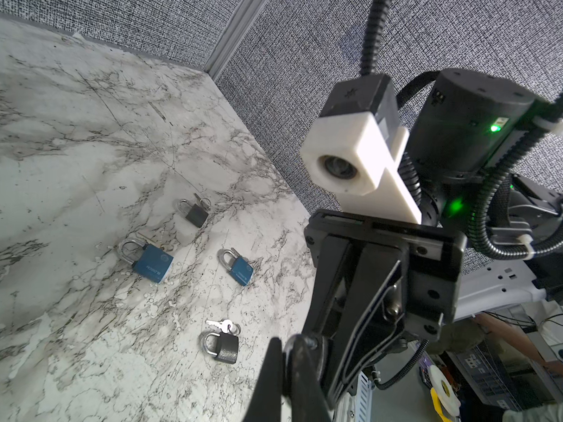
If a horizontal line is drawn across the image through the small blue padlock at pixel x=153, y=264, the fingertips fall below it.
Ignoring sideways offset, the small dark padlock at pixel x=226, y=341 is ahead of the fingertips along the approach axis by 5.9 in.
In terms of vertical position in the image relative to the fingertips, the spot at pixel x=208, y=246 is further up.
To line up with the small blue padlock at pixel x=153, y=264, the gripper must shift left.
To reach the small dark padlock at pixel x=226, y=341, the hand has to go left.
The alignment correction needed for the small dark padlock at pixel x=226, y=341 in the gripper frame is 2.9 in left and 7.5 in down.
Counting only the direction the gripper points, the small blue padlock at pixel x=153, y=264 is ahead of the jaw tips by 7.0 in.
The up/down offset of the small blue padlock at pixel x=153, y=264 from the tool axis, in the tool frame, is 3.7 in down.
